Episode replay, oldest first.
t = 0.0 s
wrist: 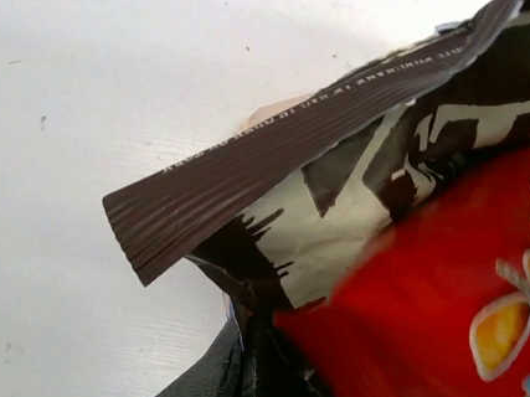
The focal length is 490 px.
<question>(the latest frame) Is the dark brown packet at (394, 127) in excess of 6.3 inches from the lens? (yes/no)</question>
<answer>no</answer>
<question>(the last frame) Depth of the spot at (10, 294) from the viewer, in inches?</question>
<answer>14 inches</answer>
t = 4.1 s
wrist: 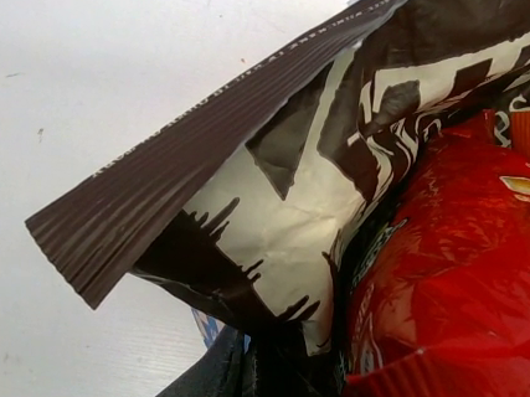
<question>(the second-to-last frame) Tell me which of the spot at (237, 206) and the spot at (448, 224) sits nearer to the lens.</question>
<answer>the spot at (237, 206)</answer>
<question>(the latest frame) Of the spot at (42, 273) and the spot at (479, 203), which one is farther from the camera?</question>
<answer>the spot at (42, 273)</answer>
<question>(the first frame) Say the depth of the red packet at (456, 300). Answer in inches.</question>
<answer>4 inches</answer>
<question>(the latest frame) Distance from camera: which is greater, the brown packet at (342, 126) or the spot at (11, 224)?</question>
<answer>the spot at (11, 224)</answer>
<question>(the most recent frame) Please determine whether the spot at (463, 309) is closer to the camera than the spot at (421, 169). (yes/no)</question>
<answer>yes</answer>
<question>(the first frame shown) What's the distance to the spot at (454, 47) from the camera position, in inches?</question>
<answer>4 inches</answer>
